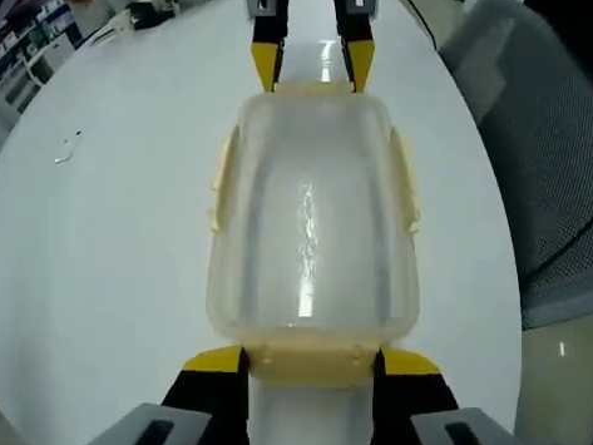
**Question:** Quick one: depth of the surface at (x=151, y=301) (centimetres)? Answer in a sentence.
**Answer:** Along the camera's viewing axis, the surface at (x=151, y=301) is 19 centimetres out.

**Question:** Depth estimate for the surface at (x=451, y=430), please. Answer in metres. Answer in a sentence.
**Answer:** In camera coordinates, the surface at (x=451, y=430) has a depth of 0.04 metres.

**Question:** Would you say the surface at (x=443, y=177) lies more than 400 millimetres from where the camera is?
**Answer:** Nope.

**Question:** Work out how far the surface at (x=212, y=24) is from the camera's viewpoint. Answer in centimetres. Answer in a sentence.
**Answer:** From the lens, the surface at (x=212, y=24) is about 42 centimetres away.

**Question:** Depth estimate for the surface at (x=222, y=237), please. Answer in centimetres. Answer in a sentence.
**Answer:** The camera is separated from the surface at (x=222, y=237) by 14 centimetres.

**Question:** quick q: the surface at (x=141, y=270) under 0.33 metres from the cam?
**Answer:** Yep.

